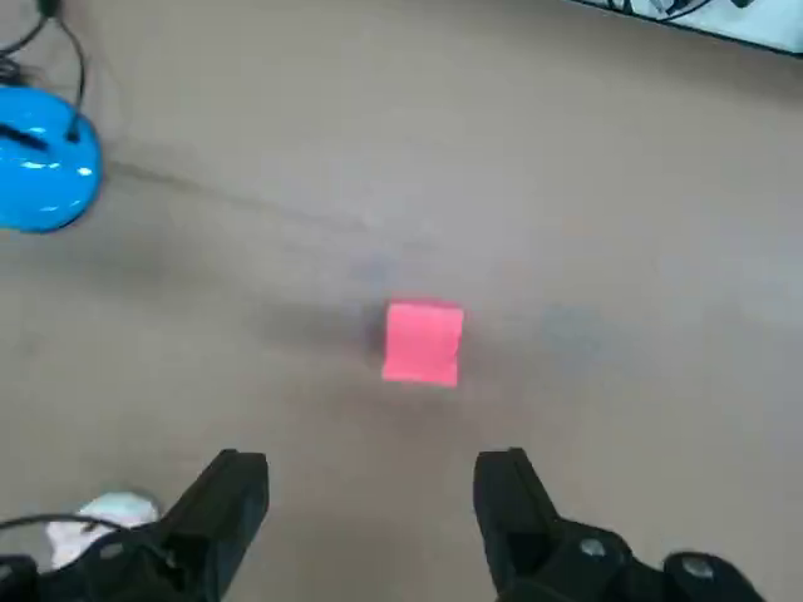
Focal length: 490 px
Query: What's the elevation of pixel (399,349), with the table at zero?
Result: It's 12.1 centimeters up.
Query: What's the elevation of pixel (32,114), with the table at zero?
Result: Its height is 1.7 centimeters.
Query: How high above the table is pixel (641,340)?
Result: It's 0.0 centimeters up.
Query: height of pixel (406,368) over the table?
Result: Its height is 12.1 centimeters.
